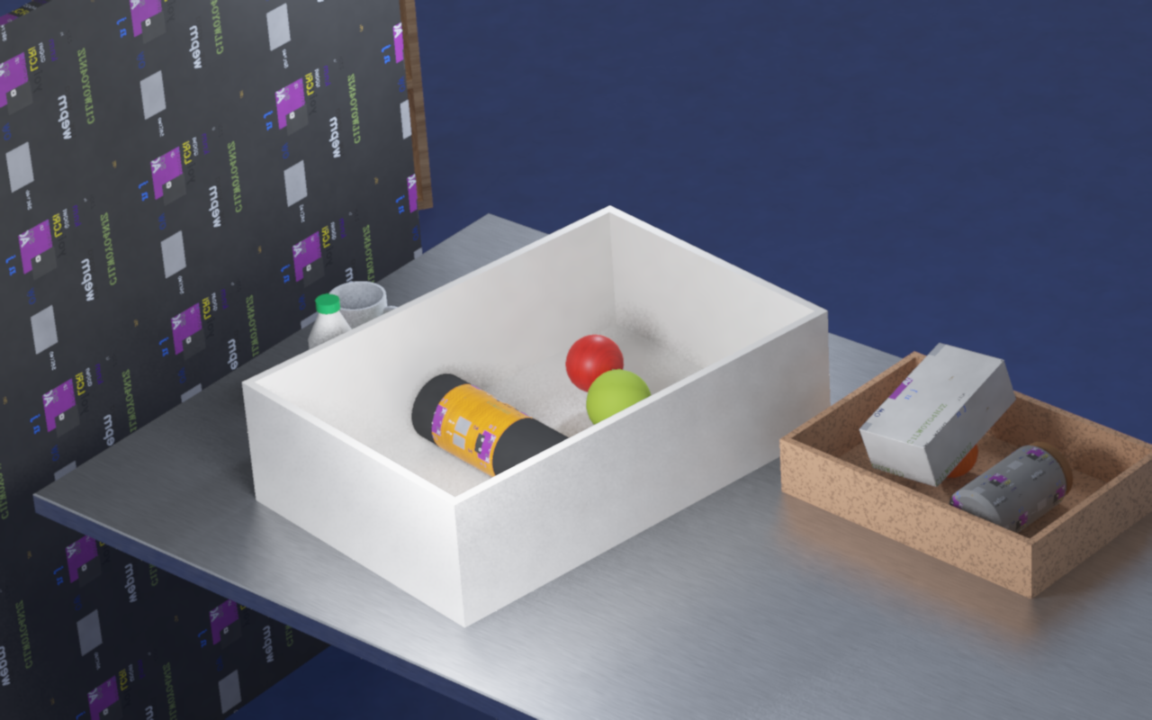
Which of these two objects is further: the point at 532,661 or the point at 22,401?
the point at 22,401

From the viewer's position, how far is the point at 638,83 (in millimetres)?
7217

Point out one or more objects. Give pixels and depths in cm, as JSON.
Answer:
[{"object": "jar", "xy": [1018, 488], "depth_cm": 465.7}, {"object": "box", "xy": [938, 414], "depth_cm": 471.8}]

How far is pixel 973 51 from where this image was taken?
7.245m

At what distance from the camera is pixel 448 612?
15.172 ft

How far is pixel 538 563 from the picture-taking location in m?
4.657

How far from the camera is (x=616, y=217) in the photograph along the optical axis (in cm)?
509.5

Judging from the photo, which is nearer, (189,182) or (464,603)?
(464,603)

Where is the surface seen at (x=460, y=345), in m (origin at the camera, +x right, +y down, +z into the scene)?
(-0.146, -0.019, 5.005)

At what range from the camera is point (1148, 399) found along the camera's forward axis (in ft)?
20.244

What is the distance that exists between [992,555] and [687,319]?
63.7cm

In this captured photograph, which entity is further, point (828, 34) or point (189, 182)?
point (828, 34)

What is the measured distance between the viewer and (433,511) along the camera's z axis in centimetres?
456.3

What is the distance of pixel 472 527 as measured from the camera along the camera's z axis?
455.8 centimetres

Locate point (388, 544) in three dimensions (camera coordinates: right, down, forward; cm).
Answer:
(-22.2, 21.7, 467.0)

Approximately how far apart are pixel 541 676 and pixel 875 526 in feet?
1.570

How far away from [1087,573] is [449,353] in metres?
0.883

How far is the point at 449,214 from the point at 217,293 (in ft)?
5.100
